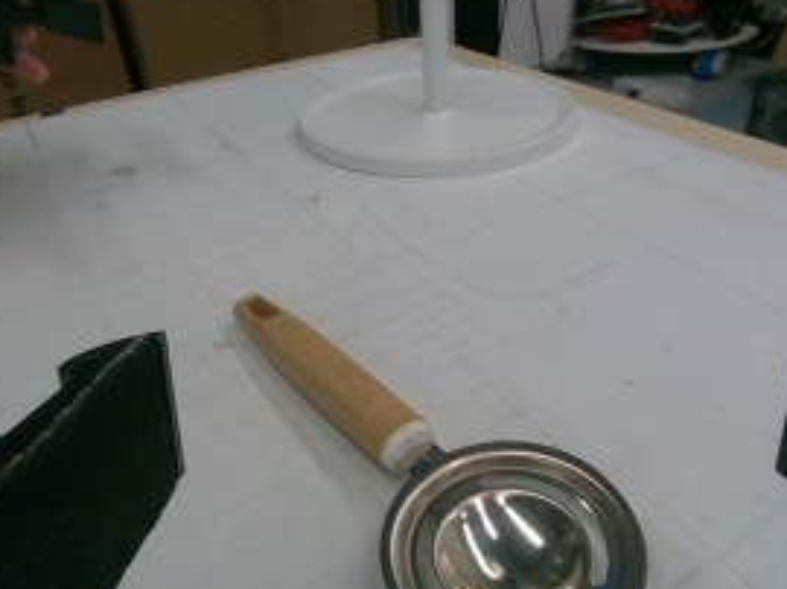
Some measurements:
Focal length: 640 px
Say the brown cardboard box at (208,27) is blown leftward. Does it drift toward the edge or the middle of the image?

the edge

Would a gripper starting at the right edge of the image have less or more risk of hitting the brown cardboard box at (208,27) than one at the left edge?

less

